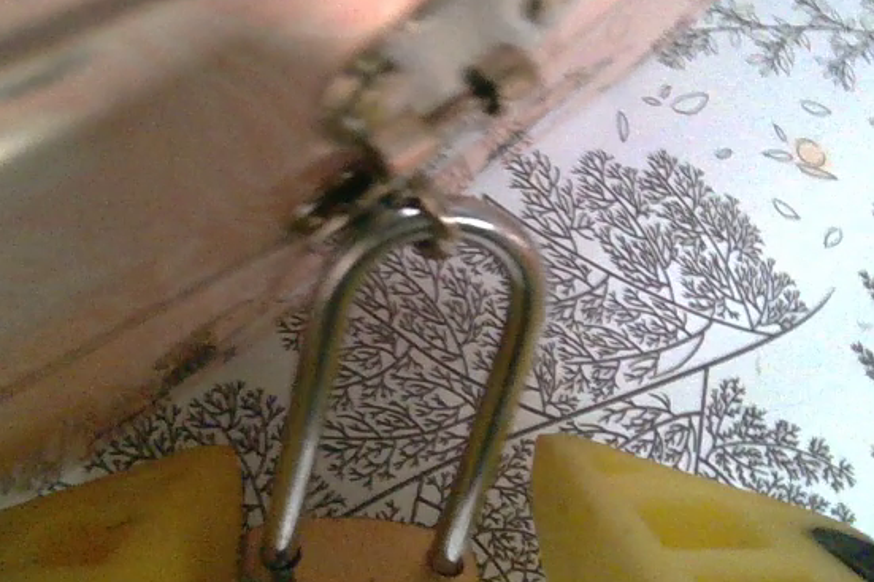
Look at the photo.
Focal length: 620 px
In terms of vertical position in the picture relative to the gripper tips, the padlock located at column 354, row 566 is further down.
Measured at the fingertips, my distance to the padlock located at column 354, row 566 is 1.6 cm.
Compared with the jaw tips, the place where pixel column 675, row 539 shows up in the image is lower.
